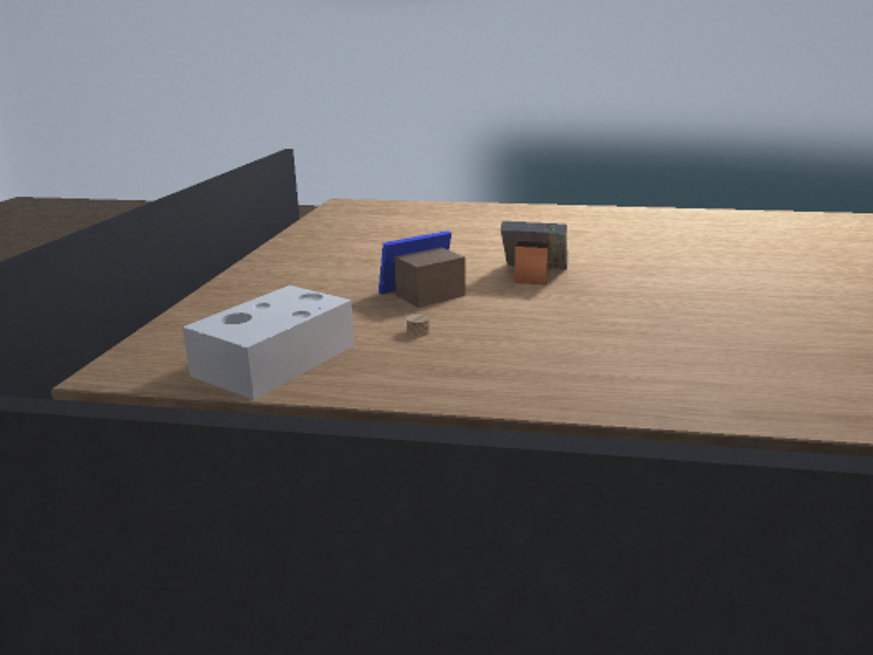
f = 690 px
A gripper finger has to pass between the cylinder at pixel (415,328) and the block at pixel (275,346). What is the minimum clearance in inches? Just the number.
3.2
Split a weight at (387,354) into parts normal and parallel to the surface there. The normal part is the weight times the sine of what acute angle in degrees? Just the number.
90
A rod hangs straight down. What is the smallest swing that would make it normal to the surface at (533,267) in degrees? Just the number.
90
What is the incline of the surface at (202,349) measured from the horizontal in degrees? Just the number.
90
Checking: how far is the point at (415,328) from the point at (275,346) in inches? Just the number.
8.8
